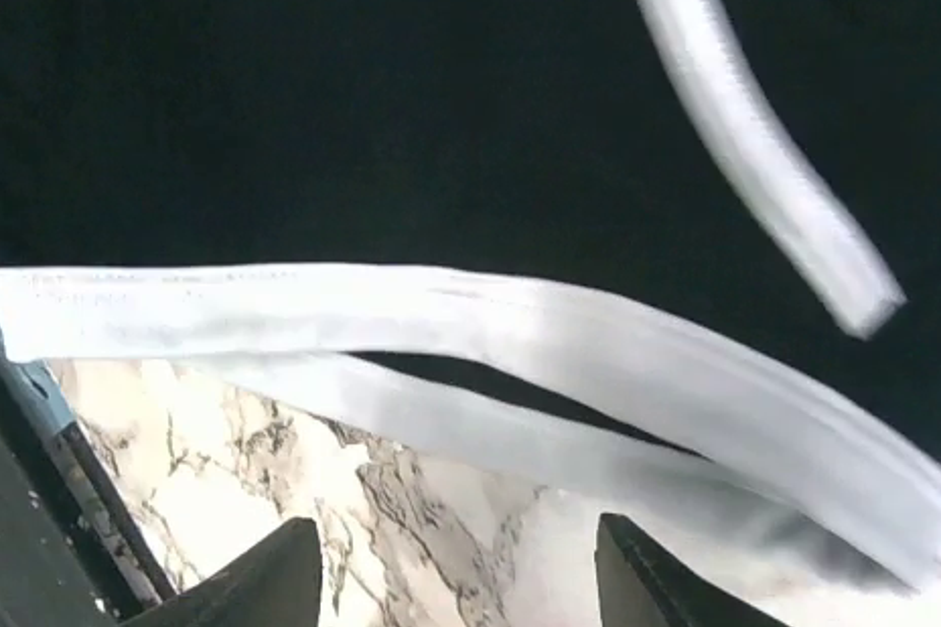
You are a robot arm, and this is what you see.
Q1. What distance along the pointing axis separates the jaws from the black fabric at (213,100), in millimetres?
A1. 59 mm forward.

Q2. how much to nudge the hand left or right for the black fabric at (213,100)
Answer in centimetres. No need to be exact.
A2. From here, 4 cm left.

